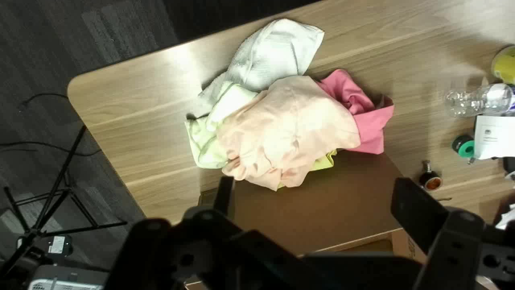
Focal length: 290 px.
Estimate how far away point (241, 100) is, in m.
0.561
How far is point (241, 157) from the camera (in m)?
0.580
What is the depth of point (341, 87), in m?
0.621
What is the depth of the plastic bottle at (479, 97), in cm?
65.0
